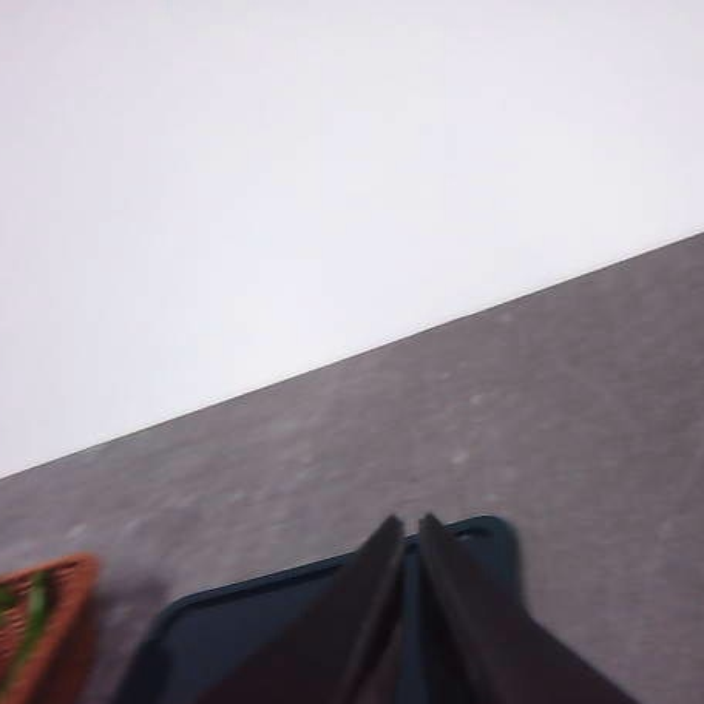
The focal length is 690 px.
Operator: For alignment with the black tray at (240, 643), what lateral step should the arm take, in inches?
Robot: 4.2 to the left
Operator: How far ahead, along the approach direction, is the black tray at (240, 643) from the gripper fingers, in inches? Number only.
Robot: 9.8
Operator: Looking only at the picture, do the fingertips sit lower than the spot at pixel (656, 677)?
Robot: no
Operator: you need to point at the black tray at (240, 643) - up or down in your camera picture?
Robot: down
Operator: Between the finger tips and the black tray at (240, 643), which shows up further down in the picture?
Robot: the black tray at (240, 643)
